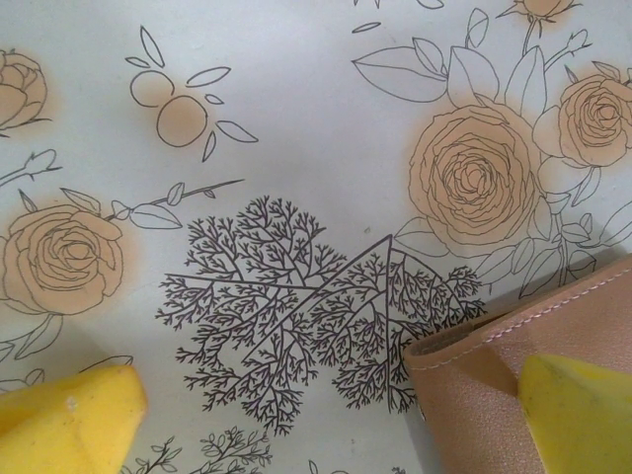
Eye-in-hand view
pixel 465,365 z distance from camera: 9 cm
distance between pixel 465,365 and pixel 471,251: 3 cm
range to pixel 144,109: 9 cm
